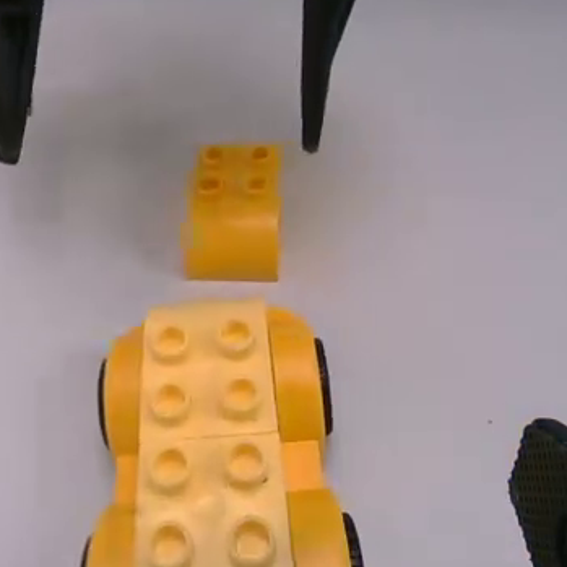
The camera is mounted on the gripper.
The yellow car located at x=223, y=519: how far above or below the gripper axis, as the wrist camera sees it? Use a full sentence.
The gripper's vertical error to the yellow car located at x=223, y=519, expressed in its own frame, is 1.5 inches down.
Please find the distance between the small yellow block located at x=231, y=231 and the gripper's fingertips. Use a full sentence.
From the end effector fingertips to the small yellow block located at x=231, y=231 it is 4.8 inches.
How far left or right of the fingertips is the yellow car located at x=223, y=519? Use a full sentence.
Laterally, the yellow car located at x=223, y=519 lies away from the gripper tips by 0.1 inches to the right.
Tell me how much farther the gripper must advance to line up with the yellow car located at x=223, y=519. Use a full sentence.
The yellow car located at x=223, y=519 lies ahead of the gripper tips, along the gripper axis, by 0.8 inches.
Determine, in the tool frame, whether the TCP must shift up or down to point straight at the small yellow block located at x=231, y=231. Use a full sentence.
To aim directly at the small yellow block located at x=231, y=231, the end effector must shift, in its own frame, down.
